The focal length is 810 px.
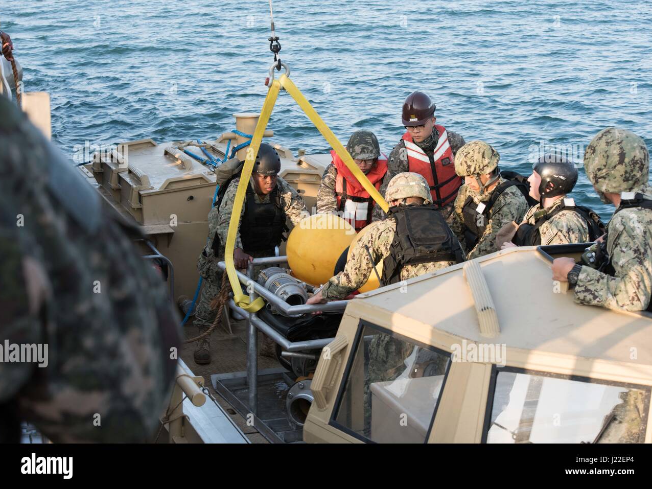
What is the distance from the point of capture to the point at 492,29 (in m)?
27.4

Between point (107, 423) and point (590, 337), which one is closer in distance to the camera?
point (107, 423)

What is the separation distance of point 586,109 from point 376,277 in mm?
13983

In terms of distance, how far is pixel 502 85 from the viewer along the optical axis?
20226mm

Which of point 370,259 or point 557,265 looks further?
point 370,259

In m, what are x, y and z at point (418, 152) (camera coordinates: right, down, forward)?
(0.81, -0.80, 7.11)

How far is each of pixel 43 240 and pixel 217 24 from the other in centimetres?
3122

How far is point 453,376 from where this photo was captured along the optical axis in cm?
328

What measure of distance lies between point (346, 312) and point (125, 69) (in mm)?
21773

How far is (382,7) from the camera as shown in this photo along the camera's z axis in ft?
111

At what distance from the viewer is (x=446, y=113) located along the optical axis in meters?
18.5

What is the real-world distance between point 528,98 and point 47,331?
18.9 meters

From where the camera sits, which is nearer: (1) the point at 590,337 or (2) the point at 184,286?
(1) the point at 590,337

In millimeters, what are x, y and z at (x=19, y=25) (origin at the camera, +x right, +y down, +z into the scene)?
(-11705, -8362, 31085)

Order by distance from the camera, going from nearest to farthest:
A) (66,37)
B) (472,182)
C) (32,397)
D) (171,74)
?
1. (32,397)
2. (472,182)
3. (171,74)
4. (66,37)

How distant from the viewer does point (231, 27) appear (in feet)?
99.8

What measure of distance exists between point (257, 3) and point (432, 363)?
35049mm

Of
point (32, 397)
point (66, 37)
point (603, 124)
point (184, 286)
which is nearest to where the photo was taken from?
point (32, 397)

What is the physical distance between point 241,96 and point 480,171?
15.6 meters

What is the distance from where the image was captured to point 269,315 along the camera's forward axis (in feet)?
17.4

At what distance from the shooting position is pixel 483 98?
19259 mm

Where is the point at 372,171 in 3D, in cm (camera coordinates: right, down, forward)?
(40, -62, 691)

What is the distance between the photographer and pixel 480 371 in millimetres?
3194
